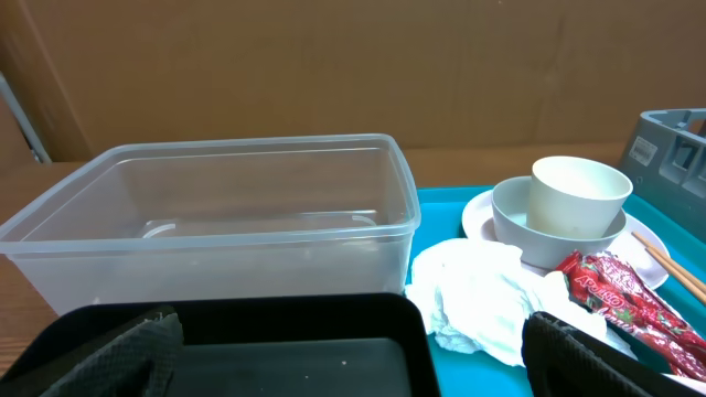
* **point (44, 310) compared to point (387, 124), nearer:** point (44, 310)
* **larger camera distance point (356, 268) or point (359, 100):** point (359, 100)
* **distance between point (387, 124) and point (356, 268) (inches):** 14.9
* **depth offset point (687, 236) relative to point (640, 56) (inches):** -7.1
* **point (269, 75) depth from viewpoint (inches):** 22.2
